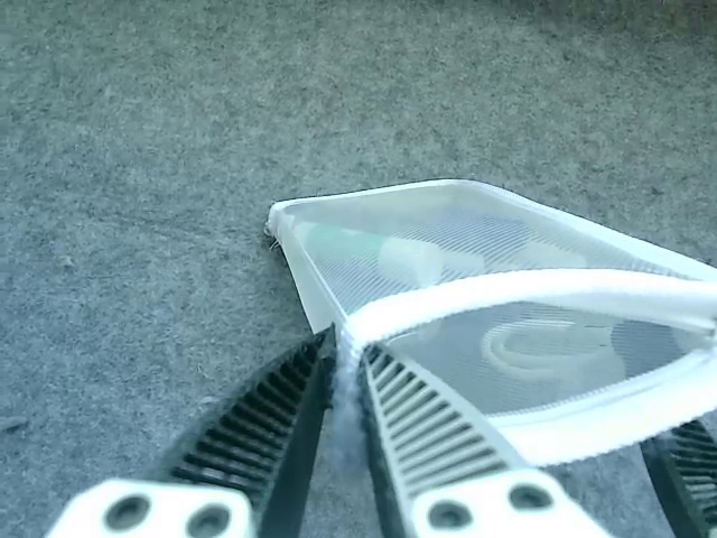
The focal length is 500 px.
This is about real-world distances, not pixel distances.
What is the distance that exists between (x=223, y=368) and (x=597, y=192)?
252 mm

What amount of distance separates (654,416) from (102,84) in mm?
349

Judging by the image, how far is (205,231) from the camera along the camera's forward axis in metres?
0.31

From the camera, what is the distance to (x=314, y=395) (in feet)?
0.37

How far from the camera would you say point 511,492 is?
3.00 inches

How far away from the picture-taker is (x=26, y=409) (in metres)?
0.28

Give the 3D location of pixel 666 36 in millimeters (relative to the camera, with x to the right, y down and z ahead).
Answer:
(207, -157, 342)

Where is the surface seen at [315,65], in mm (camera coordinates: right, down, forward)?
(-29, -133, 332)

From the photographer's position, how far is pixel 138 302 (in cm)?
29.8

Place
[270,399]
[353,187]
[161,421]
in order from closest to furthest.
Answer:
[270,399] < [161,421] < [353,187]

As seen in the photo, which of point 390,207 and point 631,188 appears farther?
point 631,188

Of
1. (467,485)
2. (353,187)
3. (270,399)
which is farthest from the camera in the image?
(353,187)

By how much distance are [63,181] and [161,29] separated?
118mm

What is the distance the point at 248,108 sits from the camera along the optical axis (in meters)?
0.33

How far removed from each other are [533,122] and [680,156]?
96 millimetres

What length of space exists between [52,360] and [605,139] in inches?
14.24

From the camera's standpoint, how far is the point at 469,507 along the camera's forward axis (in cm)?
7.2

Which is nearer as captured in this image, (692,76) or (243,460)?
(243,460)

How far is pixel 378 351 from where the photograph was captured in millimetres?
122

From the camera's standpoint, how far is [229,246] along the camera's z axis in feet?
1.00

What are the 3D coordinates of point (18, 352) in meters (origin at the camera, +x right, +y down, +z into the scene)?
(-0.196, 0.048, 0.291)

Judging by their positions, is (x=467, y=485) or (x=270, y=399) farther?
(x=270, y=399)

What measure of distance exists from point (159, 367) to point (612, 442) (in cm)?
24.8
